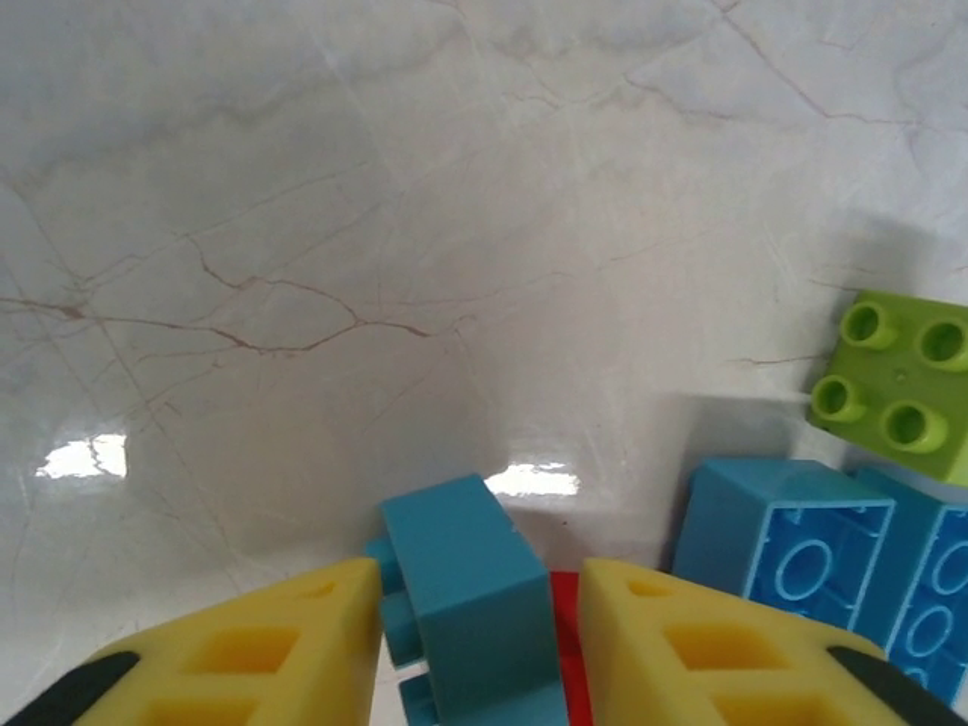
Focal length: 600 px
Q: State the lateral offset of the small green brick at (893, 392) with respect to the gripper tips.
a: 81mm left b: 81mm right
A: b
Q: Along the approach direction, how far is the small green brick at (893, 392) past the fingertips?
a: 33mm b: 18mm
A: a
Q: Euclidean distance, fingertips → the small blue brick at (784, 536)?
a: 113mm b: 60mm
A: b
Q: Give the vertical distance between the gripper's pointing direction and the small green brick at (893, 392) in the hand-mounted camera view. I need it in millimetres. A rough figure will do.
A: 17mm up.
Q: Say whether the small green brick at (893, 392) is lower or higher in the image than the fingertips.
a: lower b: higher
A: b
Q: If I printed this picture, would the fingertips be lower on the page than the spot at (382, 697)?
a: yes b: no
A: b
